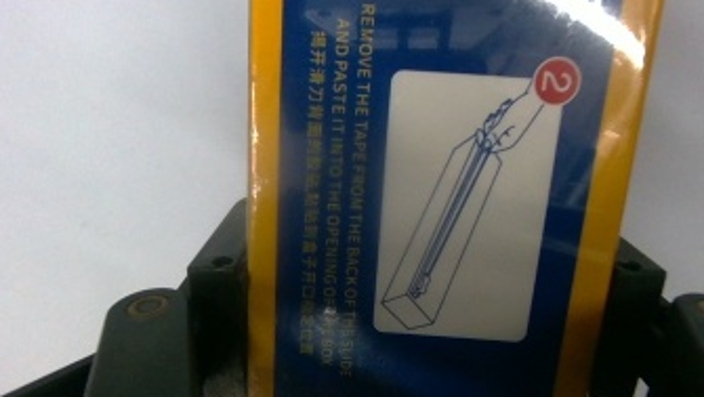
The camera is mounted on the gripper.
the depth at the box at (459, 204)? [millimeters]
69mm
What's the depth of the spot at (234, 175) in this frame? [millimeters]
127mm
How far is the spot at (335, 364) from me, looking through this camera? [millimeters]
75mm
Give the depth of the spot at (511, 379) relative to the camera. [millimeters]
74mm
